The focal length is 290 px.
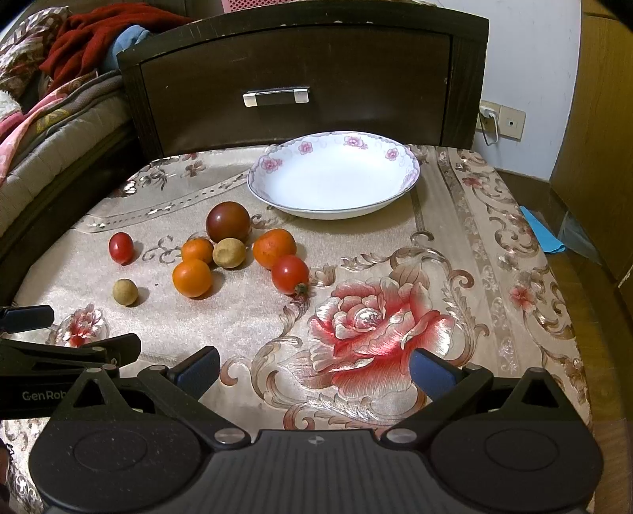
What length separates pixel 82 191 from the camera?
1.083 feet

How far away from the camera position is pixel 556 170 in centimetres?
62.9

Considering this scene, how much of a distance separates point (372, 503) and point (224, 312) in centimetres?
20.1

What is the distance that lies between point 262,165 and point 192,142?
192mm

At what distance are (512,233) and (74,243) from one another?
20.57 inches

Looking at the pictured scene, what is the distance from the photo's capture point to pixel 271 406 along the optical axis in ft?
0.55

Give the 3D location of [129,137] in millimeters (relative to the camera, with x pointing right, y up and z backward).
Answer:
(-347, 261, -411)

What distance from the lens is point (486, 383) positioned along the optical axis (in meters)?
0.07

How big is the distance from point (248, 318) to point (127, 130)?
465mm

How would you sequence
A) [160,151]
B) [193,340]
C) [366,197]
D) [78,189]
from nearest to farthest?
[193,340]
[366,197]
[78,189]
[160,151]

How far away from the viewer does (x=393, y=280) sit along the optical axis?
0.22 meters

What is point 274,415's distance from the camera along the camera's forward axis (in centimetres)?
16.3

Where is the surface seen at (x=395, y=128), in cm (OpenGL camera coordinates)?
(10.5, 20.5, -35.4)

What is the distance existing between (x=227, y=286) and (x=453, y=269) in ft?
0.62

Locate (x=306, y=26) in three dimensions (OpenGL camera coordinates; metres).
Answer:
(-0.015, 0.314, -0.264)

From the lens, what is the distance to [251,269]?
249mm

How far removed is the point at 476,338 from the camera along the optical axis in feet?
0.59

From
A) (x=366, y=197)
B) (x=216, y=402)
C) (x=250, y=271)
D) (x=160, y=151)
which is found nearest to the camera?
(x=216, y=402)

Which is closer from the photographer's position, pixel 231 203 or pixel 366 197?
pixel 231 203

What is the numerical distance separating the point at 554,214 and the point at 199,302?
3.118 ft

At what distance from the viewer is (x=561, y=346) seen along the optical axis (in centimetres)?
16.0

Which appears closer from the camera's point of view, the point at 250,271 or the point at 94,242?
the point at 250,271

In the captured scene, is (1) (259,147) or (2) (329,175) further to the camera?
(1) (259,147)
